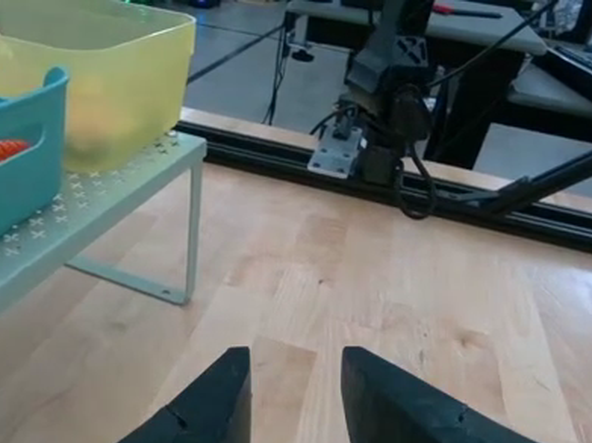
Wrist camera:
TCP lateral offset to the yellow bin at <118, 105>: Left: 8cm.
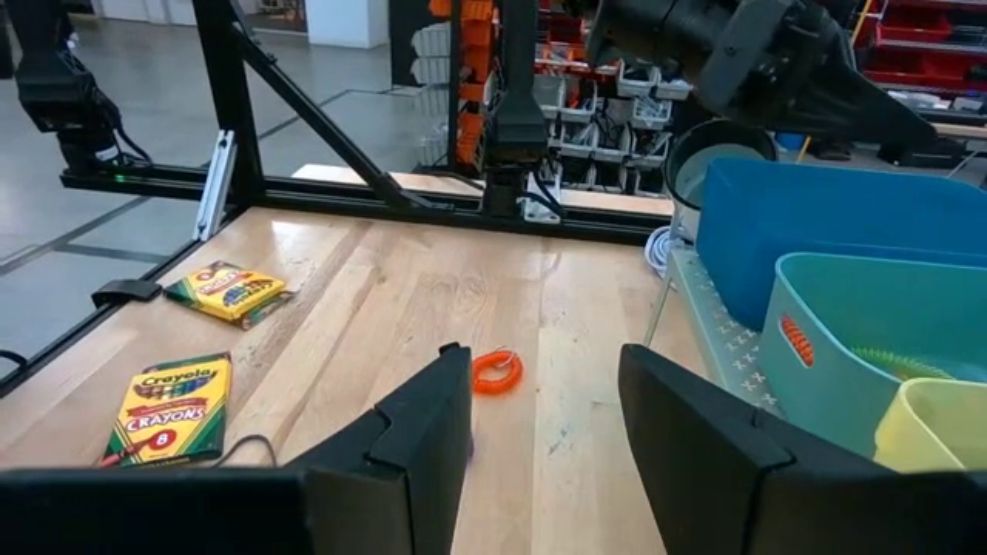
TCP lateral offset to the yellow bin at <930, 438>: Right: 12cm.
